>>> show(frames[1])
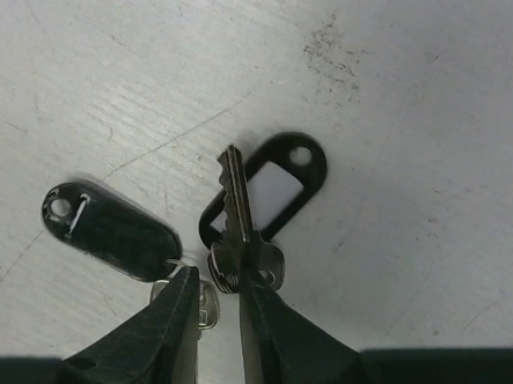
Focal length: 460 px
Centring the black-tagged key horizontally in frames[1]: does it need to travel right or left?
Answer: right
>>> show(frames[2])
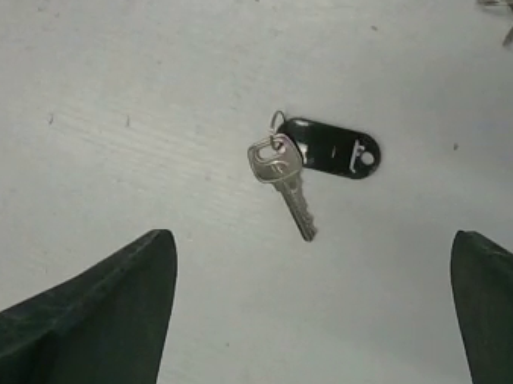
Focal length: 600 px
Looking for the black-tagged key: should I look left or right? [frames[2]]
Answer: right
